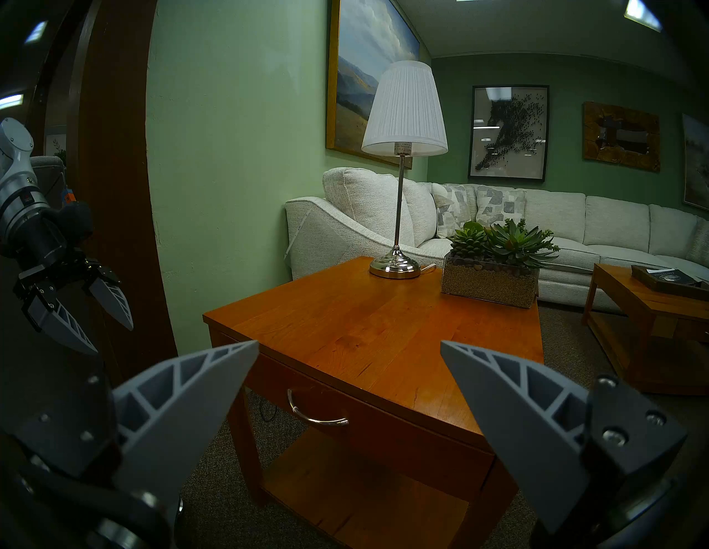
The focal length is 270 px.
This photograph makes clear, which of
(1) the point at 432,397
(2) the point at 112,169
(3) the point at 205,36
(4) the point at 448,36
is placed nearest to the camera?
(1) the point at 432,397

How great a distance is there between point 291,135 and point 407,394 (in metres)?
1.143

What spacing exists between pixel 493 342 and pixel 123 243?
33.55 inches

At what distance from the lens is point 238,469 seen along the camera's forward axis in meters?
0.778

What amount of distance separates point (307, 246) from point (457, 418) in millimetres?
947

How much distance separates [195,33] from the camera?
66.8cm

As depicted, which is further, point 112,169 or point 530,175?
point 530,175

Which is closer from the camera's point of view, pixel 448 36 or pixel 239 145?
pixel 239 145

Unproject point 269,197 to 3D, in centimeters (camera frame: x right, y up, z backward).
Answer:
(-32.7, 30.4, -107.7)

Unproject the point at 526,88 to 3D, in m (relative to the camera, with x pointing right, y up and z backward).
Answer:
(1.869, 1.944, -2.437)

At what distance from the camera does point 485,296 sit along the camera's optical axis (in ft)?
1.925

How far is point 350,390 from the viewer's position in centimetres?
33.0

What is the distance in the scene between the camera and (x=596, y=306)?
174.5 cm

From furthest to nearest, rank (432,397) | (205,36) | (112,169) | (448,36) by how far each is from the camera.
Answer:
(448,36), (205,36), (112,169), (432,397)

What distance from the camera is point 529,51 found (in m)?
2.287

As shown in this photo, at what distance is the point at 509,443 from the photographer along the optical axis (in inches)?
2.62

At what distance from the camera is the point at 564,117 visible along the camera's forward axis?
92.20 inches

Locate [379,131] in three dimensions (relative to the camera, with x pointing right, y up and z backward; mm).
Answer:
(71, 340, -629)

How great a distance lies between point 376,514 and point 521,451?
741mm

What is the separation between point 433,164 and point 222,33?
281.8 cm

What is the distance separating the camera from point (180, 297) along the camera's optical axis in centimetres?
82.1

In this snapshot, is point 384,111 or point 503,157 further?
point 503,157
